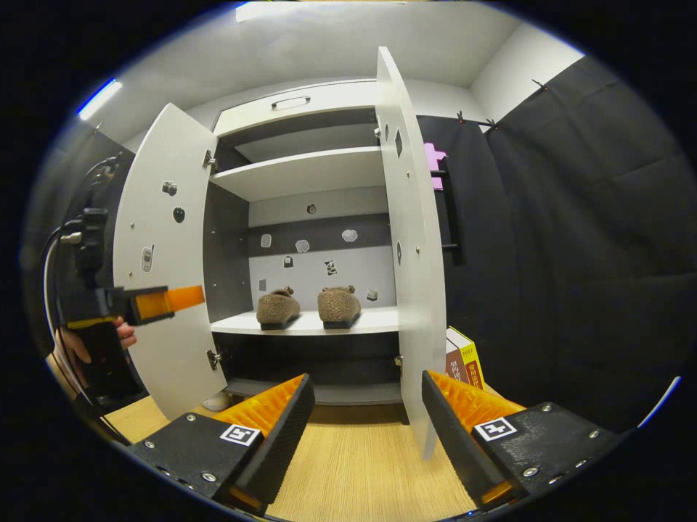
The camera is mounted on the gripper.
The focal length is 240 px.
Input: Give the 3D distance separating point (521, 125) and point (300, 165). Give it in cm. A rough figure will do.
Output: 98 cm
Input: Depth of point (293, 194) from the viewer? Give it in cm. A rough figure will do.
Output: 77 cm
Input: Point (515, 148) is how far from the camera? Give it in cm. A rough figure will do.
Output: 70 cm
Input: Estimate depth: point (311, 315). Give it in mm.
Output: 645 mm
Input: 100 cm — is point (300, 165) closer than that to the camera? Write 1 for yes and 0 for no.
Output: 1
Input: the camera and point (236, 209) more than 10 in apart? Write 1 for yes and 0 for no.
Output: 1
